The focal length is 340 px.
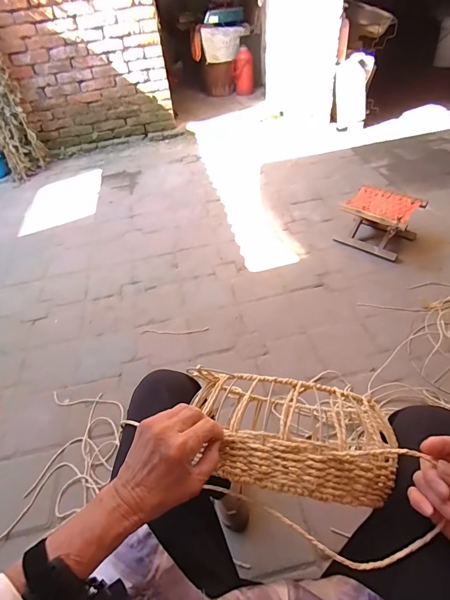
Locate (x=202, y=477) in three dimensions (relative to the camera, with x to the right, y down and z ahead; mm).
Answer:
(-23, 184, 347)

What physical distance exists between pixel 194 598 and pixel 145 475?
0.13 m

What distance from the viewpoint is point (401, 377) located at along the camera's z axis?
106.1cm

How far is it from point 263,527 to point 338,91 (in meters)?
2.63

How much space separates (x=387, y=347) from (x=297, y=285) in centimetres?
41.5

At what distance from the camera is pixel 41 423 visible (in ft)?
3.41

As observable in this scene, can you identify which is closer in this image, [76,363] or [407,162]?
[76,363]

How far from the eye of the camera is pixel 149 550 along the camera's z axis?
14.50 inches

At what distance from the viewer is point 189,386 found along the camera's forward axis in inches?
20.85

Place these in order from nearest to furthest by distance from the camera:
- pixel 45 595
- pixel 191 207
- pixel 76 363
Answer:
pixel 45 595, pixel 76 363, pixel 191 207

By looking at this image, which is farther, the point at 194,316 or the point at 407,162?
the point at 407,162

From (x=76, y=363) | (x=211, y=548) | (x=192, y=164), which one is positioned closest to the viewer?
(x=211, y=548)

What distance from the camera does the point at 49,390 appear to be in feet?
3.71

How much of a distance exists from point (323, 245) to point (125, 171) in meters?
1.59

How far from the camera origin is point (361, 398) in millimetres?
441

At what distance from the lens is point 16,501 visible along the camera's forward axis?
88.1cm

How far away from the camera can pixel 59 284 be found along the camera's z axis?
5.037 ft

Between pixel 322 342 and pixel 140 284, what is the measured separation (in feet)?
2.66

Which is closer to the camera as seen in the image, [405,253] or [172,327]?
[172,327]

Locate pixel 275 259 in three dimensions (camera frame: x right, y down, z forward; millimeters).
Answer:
(228, -183, 1516)

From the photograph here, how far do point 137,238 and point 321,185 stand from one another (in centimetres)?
110.7

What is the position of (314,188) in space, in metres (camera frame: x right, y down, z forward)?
(0.522, -0.646, 1.951)

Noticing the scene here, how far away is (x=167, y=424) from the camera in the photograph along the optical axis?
34.6 cm
